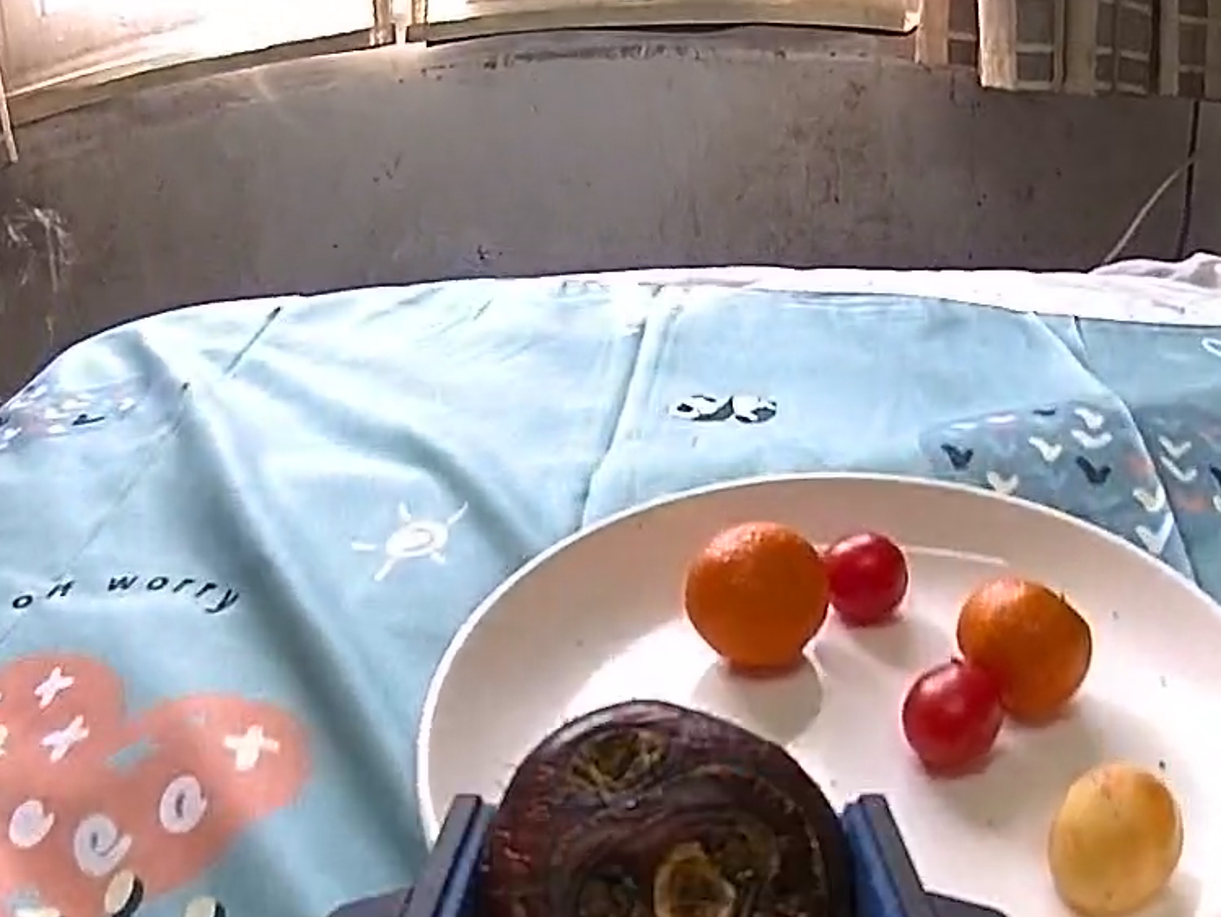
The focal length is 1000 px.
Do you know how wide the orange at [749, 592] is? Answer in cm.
4.5 cm
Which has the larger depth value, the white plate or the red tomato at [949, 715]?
The white plate
